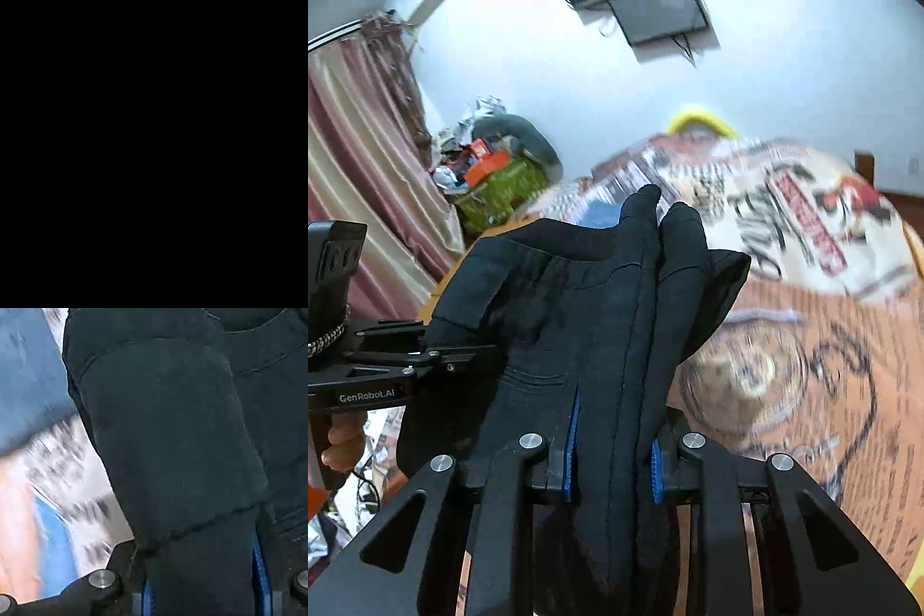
Q: How far away from the viewer does the spot at pixel 32,576 sit?
A: 10.5 inches
Q: For this image, determine the depth of the spot at pixel 89,363.
A: 4.0 inches
Q: I'm trying to tell which is farther from the camera, the spot at pixel 276,392 or the spot at pixel 157,475.
A: the spot at pixel 276,392
